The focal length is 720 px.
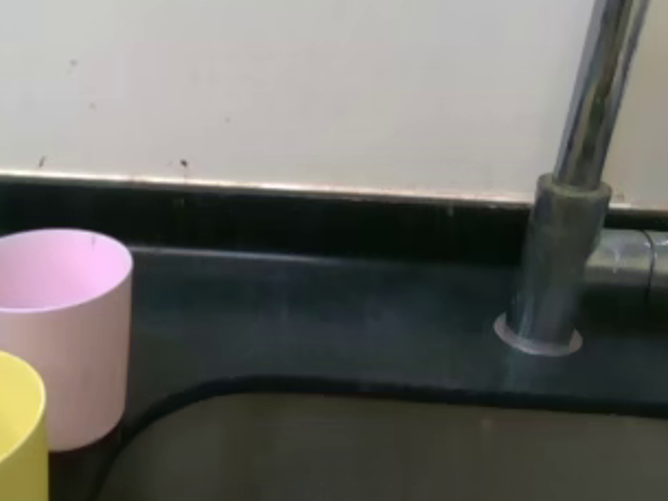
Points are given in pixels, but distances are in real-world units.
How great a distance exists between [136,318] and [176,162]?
127 mm

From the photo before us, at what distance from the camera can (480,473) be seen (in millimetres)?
336

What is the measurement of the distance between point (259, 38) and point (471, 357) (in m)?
0.236

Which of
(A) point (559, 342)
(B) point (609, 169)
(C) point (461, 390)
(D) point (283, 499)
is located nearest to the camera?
(D) point (283, 499)

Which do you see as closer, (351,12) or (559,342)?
(559,342)

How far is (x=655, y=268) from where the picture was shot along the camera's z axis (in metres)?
0.400

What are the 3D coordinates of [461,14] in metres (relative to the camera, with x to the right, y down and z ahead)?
(0.075, -0.142, 0.456)

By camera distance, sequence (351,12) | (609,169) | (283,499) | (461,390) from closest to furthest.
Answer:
(283,499) < (461,390) < (351,12) < (609,169)

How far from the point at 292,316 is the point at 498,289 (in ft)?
0.448

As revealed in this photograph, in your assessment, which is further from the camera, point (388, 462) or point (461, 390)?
point (461, 390)

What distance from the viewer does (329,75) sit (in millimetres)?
470

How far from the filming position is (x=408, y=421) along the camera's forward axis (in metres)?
0.358

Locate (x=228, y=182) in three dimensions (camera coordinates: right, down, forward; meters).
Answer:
(-0.074, -0.046, 0.495)

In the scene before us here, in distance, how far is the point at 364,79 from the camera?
0.472m

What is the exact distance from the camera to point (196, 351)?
15.32 inches

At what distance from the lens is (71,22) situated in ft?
1.483

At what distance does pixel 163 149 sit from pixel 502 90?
0.737 ft

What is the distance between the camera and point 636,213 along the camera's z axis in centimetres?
49.9

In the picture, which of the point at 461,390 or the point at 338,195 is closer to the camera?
the point at 461,390

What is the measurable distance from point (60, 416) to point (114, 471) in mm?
37

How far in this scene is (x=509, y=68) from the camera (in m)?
0.471

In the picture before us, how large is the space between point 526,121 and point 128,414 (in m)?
0.313

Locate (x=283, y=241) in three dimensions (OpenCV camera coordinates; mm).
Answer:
(-36, -5, 497)
